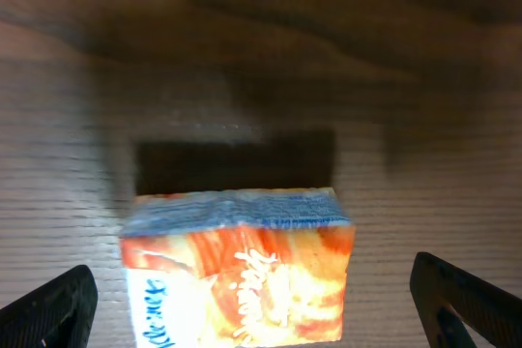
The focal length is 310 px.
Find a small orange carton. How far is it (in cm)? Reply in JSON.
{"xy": [240, 266], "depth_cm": 9.5}
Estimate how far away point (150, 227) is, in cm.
9.3
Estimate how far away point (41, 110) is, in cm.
10.1
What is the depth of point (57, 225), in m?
0.115
